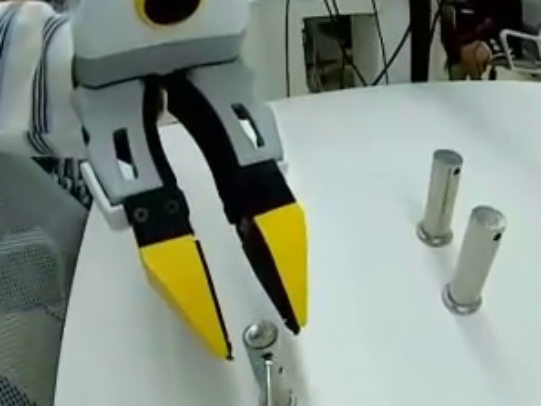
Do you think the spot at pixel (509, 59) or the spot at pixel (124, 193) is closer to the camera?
The nearer one is the spot at pixel (124, 193).
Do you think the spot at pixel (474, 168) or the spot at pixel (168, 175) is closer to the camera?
The nearer one is the spot at pixel (168, 175).
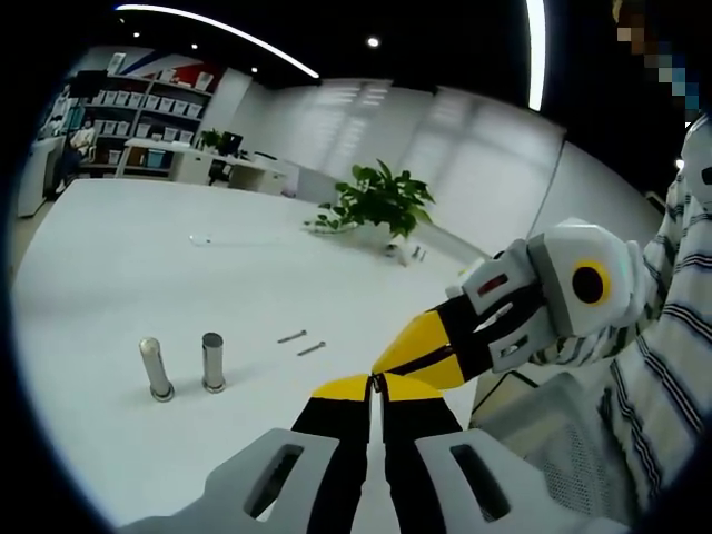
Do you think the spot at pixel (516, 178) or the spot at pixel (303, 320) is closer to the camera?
The nearer one is the spot at pixel (303, 320).
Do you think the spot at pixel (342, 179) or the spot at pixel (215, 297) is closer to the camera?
The nearer one is the spot at pixel (215, 297).
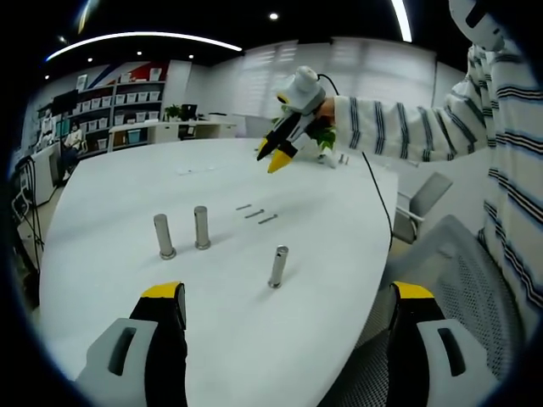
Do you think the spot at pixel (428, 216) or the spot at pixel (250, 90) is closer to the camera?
The nearer one is the spot at pixel (428, 216).
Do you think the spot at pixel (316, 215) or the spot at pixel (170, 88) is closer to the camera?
The nearer one is the spot at pixel (316, 215).
